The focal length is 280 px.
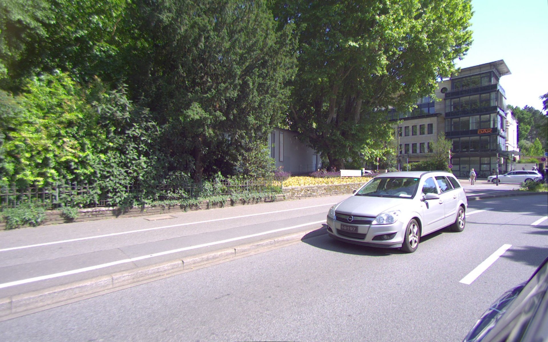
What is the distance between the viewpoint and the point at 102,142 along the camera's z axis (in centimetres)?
797

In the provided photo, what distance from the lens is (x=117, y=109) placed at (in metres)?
8.83

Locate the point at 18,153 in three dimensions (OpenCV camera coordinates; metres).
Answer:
(-6.12, -0.33, 6.88)

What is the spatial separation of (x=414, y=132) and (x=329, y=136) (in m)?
34.2

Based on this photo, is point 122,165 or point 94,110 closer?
point 94,110

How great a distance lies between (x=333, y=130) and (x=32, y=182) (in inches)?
1008

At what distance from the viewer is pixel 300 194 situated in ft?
43.9

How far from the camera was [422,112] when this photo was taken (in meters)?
58.6

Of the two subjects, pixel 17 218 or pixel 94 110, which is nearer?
pixel 17 218

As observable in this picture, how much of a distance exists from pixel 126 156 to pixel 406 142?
183 ft

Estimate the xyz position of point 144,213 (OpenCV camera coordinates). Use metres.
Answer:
(-3.79, 1.34, 8.57)

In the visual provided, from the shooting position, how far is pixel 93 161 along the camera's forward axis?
772 centimetres

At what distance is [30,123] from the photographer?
7.50 meters

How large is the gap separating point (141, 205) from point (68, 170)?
80.6 inches

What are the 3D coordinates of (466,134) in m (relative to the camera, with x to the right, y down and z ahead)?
(32.53, -5.36, 46.96)

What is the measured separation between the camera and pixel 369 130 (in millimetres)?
29115

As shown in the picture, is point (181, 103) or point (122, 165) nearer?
point (122, 165)

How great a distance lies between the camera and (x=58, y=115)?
7538mm

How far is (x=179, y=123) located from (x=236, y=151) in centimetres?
387

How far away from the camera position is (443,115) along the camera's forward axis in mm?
50848

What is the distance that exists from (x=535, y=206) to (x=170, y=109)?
1415 centimetres

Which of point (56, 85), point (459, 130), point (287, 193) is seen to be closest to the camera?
point (56, 85)

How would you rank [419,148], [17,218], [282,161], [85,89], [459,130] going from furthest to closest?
[419,148], [459,130], [282,161], [85,89], [17,218]
